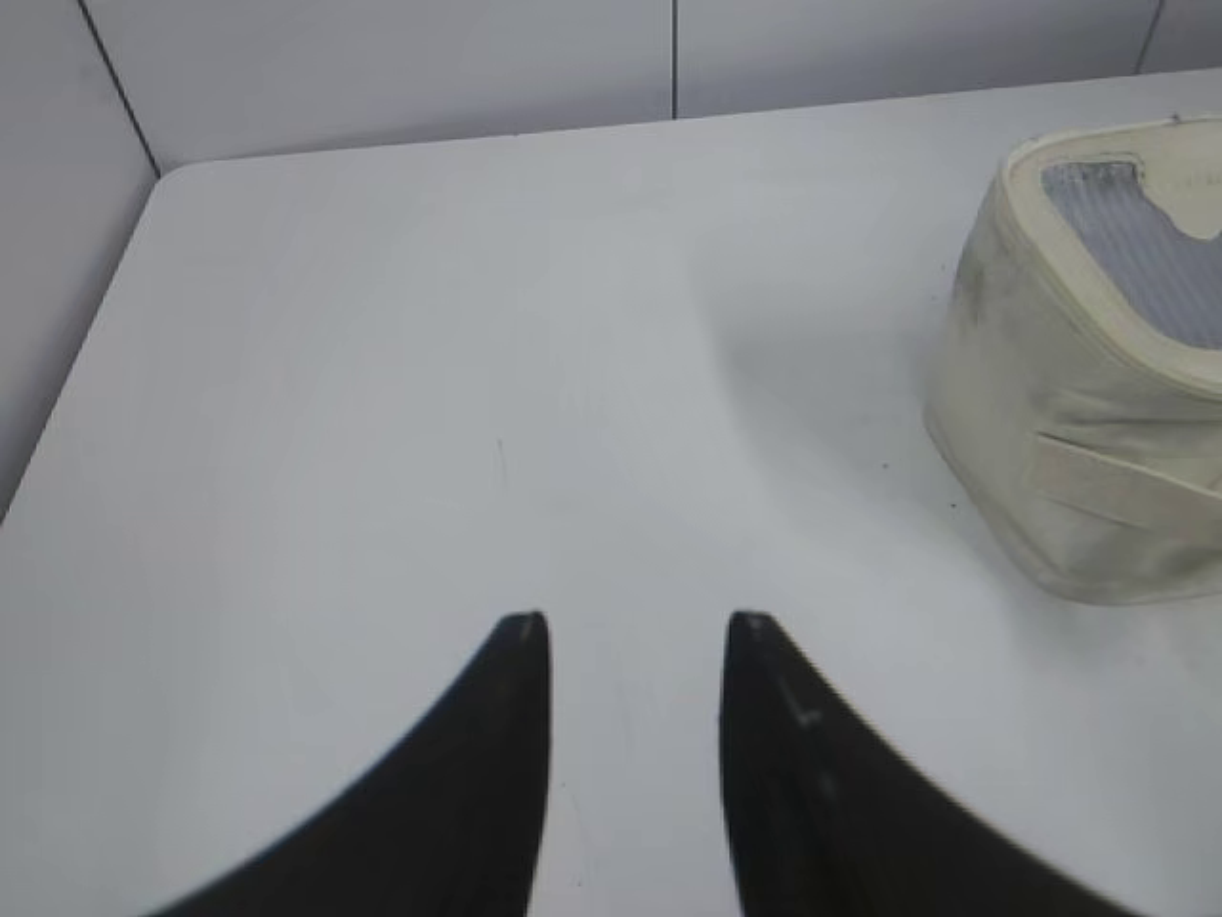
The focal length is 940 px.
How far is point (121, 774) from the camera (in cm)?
37.6
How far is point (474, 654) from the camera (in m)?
0.403
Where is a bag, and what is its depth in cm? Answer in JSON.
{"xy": [1087, 383], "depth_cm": 33.0}
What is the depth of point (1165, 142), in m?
0.382
